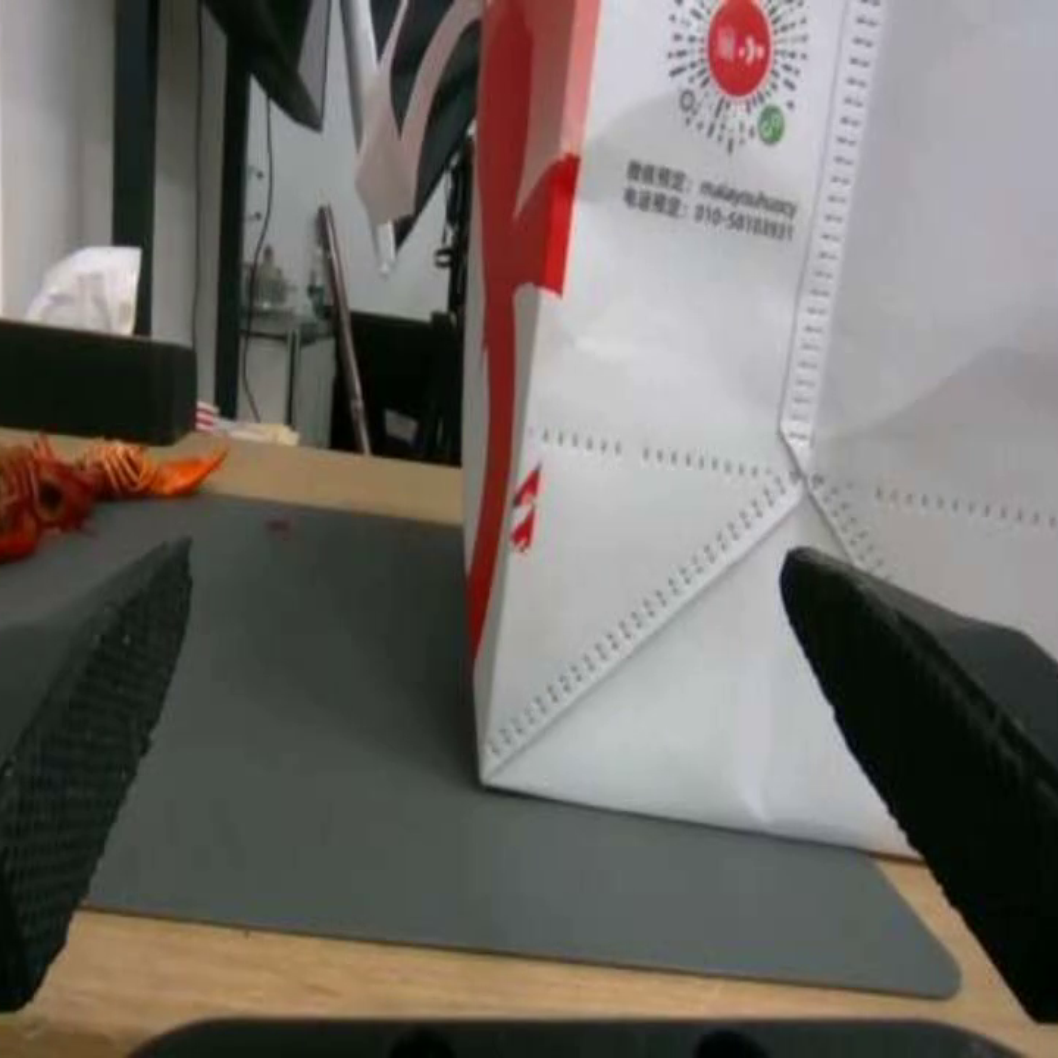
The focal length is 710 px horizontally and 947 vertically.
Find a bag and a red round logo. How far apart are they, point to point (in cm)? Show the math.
Bag: pixel (672, 443), depth ≈ 23.2 cm
Red round logo: pixel (742, 46), depth ≈ 21.4 cm
Gap in the image plane ≈ 9.1 cm
Depth gap = 23.2 - 21.4 = 1.8 cm
Straight-line distance = √(gap in the image plane² + depth gap²) = √(9.1² + 1.8²) = 9.3 cm
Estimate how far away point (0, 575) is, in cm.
37.7
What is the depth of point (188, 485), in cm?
56.8
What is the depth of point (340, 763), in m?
0.26
